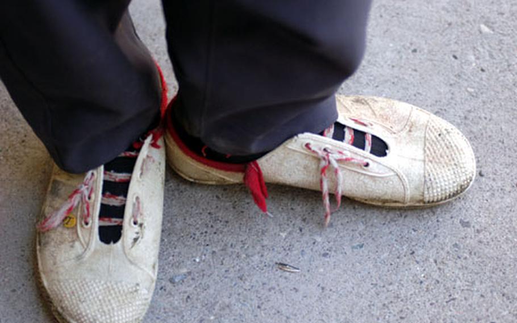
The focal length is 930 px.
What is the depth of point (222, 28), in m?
0.675
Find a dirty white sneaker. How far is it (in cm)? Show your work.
Location: (347, 166)
Edge pixels: (170, 164), (472, 154)
Span in the image = sqrt((472 - 170)**2 + (164 - 154)**2) = 302 px
True span ~ 28.0 cm
Depth = focal length * true span / span in the image = 930 * 28.0 / 302 = 86.2 cm
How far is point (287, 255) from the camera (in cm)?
85.0
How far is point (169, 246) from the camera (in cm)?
85.7
